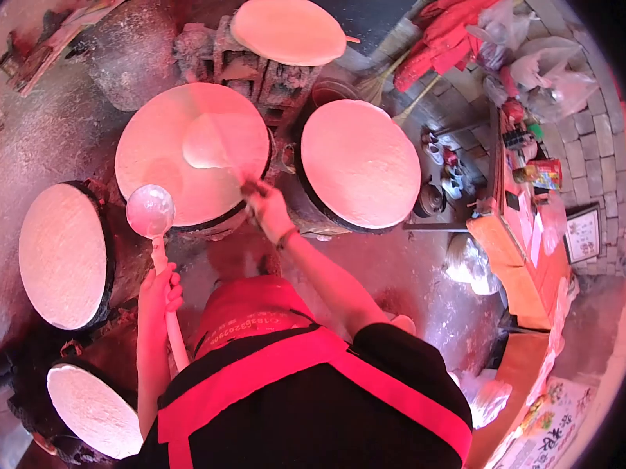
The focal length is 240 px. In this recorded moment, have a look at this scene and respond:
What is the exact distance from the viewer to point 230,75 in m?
0.71

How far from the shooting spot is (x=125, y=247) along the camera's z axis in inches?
20.63

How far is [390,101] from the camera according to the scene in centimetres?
163.2

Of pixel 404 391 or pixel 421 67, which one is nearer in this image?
pixel 404 391

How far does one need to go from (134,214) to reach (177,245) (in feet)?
3.00

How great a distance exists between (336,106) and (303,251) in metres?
0.44

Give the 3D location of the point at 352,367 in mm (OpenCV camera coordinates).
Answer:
(44, 135, 217)

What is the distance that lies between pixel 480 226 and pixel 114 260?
146.0cm

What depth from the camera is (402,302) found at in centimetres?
165.7

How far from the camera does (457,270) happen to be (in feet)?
5.54

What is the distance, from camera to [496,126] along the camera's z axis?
1.00 metres

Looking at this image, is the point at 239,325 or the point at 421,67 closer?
the point at 239,325

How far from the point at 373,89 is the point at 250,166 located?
4.565 feet

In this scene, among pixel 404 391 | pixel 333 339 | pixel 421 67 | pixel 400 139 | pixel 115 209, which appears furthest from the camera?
pixel 421 67

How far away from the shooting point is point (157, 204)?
1.190ft

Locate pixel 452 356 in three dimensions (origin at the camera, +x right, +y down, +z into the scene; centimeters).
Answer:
(140.5, 116.4, 183.2)

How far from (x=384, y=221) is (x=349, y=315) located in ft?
1.07

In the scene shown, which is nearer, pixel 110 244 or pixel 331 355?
pixel 331 355

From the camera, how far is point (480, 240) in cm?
112.2

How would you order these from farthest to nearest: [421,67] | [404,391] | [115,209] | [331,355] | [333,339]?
[421,67]
[115,209]
[333,339]
[331,355]
[404,391]

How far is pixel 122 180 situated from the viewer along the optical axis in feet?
1.35

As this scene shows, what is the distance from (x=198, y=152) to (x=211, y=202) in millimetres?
117

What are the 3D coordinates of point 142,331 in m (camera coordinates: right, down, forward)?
(-0.232, 0.136, 0.252)
